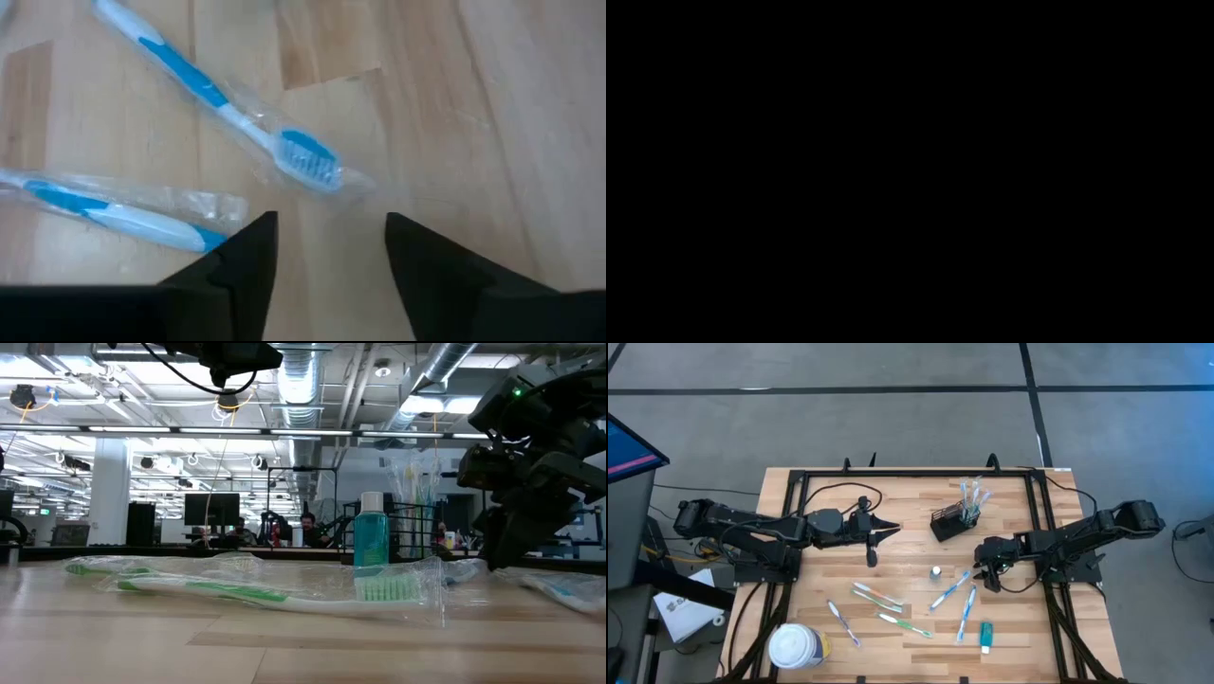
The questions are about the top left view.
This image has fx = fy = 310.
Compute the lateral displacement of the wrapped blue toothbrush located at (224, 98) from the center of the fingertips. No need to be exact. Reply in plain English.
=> The lateral move that lines the hand up with the wrapped blue toothbrush located at (224, 98) is 47mm to the left.
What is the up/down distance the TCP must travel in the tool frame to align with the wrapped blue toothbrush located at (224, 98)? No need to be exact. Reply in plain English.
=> In the tool frame, the wrapped blue toothbrush located at (224, 98)'s up/down displacement from the approach line is 37mm up.
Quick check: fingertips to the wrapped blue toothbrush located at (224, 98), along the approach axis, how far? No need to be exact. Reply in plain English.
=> The along-axis distance from the fingertips to the wrapped blue toothbrush located at (224, 98) works out to 50mm.
